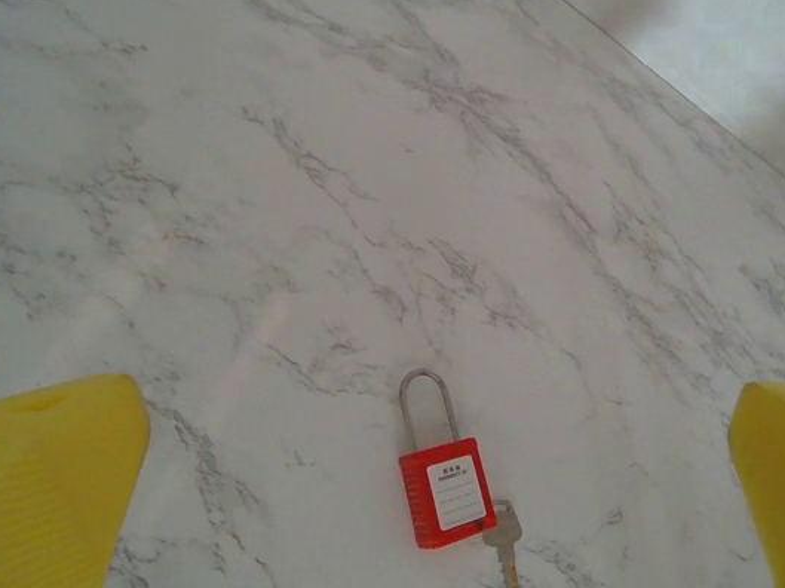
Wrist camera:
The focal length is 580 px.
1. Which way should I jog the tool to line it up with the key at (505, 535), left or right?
Right, that's it.
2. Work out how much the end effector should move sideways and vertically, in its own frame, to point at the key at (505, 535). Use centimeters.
Shift 3.6 centimeters right and 22.6 centimeters down.
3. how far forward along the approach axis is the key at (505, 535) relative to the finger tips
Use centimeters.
About 12.3 centimeters.
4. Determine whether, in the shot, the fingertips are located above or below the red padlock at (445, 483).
The fingertips appear above the red padlock at (445, 483) in the shot.
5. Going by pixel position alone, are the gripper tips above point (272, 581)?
Yes.
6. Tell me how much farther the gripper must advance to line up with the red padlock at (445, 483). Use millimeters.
About 122 millimeters along the axis.
